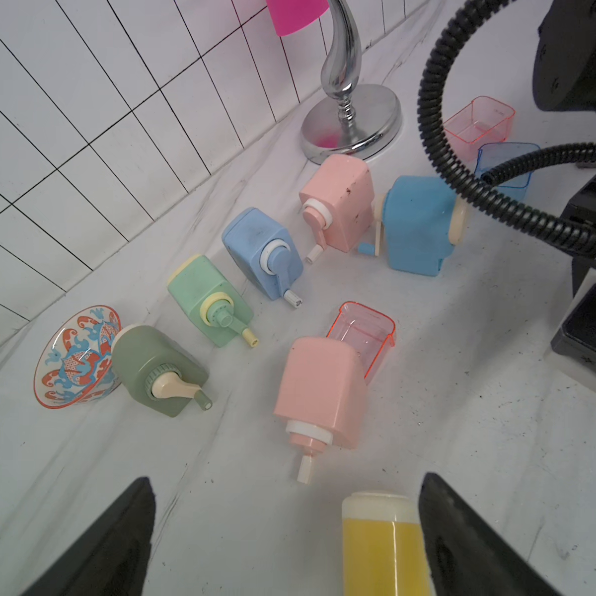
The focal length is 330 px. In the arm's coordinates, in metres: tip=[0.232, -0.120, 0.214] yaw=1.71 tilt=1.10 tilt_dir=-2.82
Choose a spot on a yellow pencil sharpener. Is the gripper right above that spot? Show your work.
Yellow pencil sharpener: pixel (384, 548)
Going straight down, the gripper lands at: (344, 516)
Gap right in the image ≈ 0.020 m
Gap up in the image ≈ -0.014 m
Image right, in the arm's axes = (cos(yaw), sin(yaw)) = (cos(1.71), sin(1.71)) = (-0.139, 0.990)
Image up, in the arm's axes = (-sin(yaw), cos(yaw)) = (-0.990, -0.139)
Move = gap right · image right + gap up · image up = 0.020 · (-0.139, 0.990) + (-0.014) · (-0.990, -0.139) = (0.011, 0.022) m
Goal = tip + move = (0.232, -0.120) + (0.011, 0.022) = (0.243, -0.098) m
Distance to move = √(0.011² + 0.022²) = 0.025 m
Lined up (within 0.02 m)? 0.025 ≥ 0.02, so no
